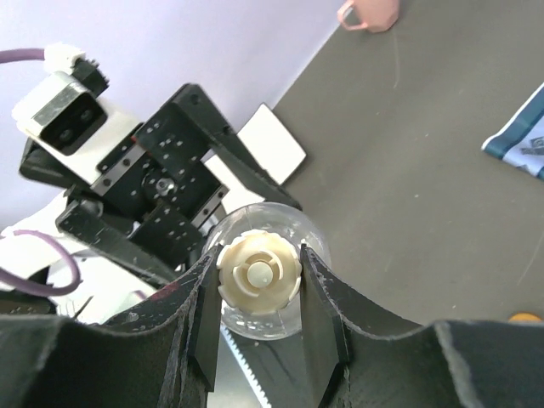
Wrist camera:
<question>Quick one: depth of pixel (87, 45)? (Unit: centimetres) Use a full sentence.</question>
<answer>Pixel (87, 45) sits 57.0 centimetres from the camera.</answer>
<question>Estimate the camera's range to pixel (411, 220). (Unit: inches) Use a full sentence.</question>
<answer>In this image, the depth of pixel (411, 220) is roughly 20.0 inches.</answer>
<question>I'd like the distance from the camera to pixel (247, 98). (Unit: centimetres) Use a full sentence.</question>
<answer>Pixel (247, 98) has a depth from the camera of 79.3 centimetres.</answer>
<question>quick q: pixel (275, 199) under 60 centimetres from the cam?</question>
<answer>Yes</answer>
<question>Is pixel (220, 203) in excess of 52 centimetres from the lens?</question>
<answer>No</answer>
